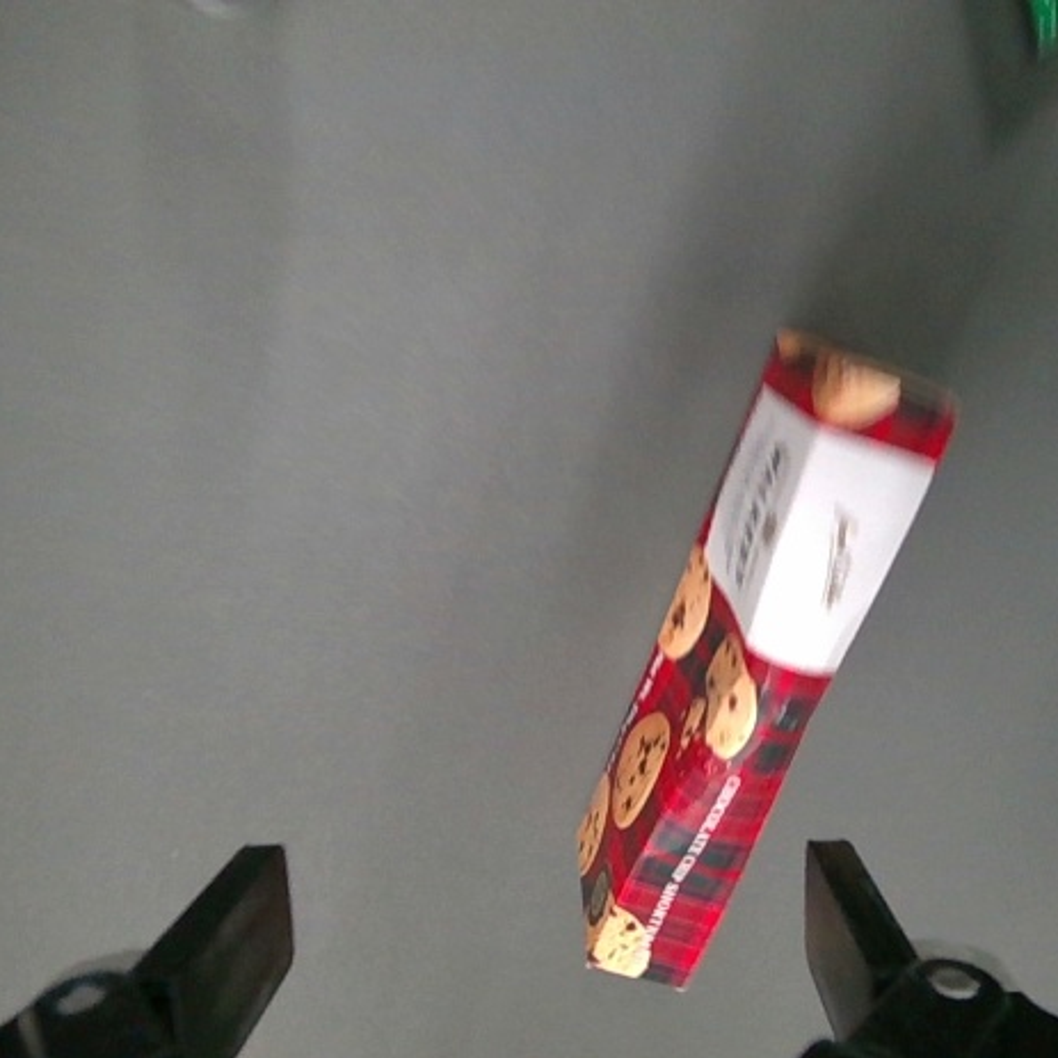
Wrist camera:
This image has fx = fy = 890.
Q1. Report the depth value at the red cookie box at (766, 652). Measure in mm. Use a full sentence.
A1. Looking through the camera, the red cookie box at (766, 652) is about 297 millimeters away.

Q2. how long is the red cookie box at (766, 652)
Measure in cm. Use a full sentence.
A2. The estimate for the length of the red cookie box at (766, 652) is 24.3 centimeters.

